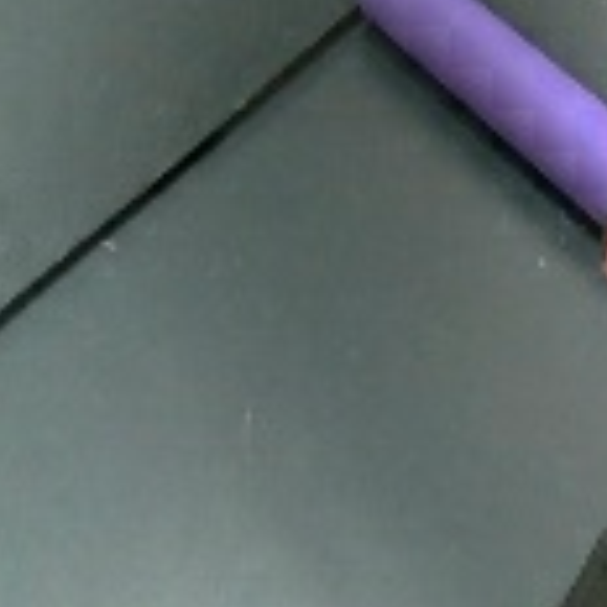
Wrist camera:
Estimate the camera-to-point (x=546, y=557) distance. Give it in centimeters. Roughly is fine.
28
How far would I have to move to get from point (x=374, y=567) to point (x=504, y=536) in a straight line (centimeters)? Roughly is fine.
5
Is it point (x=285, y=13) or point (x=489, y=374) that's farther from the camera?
point (x=285, y=13)
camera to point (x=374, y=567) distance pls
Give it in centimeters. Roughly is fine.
29
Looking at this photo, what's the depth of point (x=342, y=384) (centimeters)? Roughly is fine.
31
